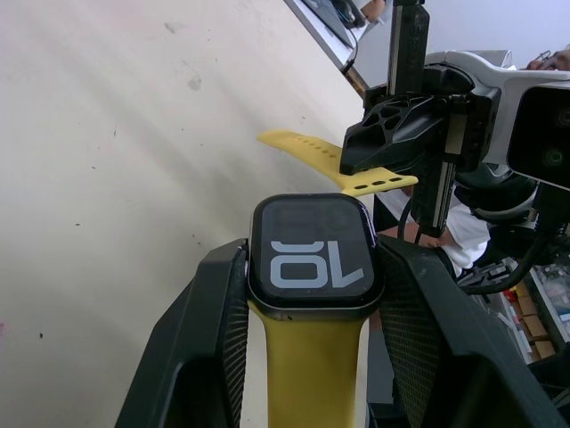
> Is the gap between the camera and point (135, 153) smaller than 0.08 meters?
No
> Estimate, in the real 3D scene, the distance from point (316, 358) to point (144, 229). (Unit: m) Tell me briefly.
Going straight from point (316, 358) to point (144, 229) covers 0.107 meters.
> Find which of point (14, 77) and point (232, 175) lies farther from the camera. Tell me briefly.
As for point (14, 77) and point (232, 175), the farther away is point (232, 175).
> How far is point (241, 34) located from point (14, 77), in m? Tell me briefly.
The actual distance between point (241, 34) and point (14, 77) is close to 0.254 meters.
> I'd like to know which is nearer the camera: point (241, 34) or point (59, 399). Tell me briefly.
Of point (241, 34) and point (59, 399), the one in front from the camera's view is point (59, 399).
